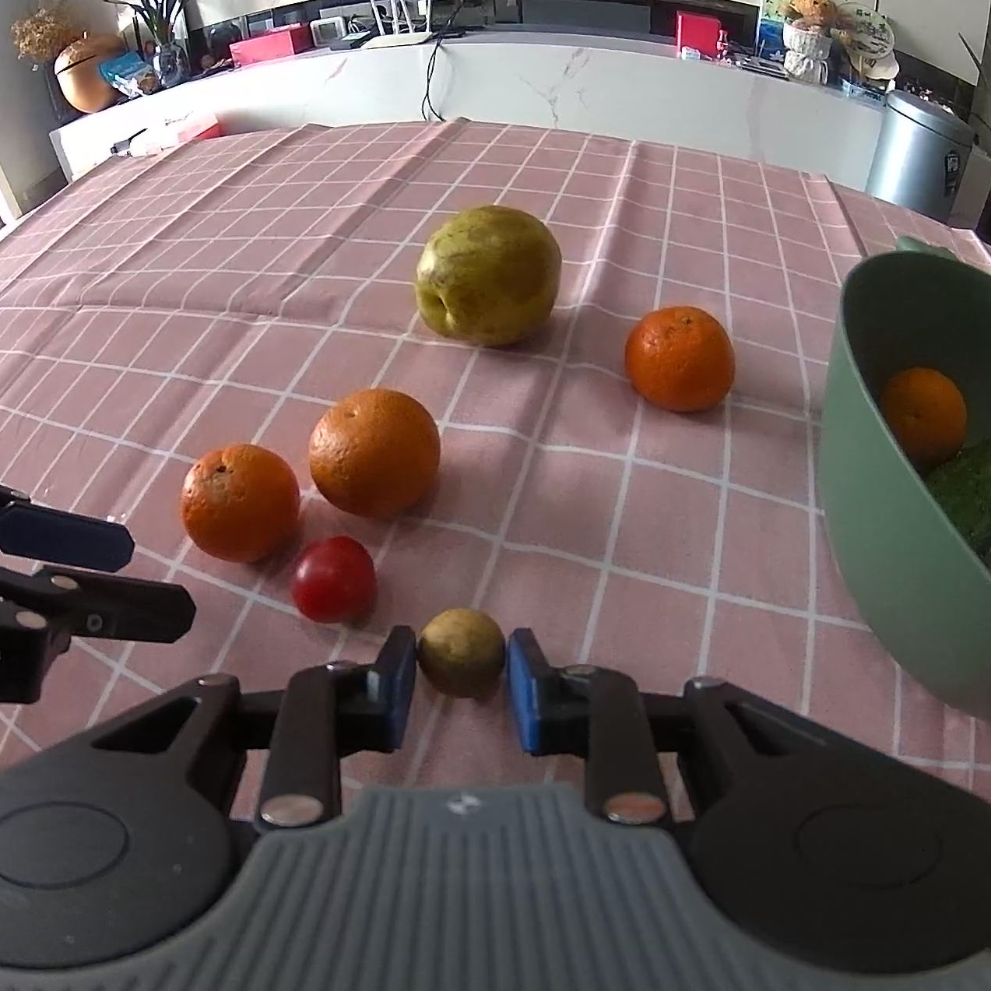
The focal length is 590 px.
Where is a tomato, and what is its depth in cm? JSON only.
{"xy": [333, 581], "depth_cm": 17.8}
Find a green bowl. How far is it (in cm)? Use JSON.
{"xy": [939, 602], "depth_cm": 11.3}
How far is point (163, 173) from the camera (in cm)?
50.9
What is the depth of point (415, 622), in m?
0.19
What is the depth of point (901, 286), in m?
0.18
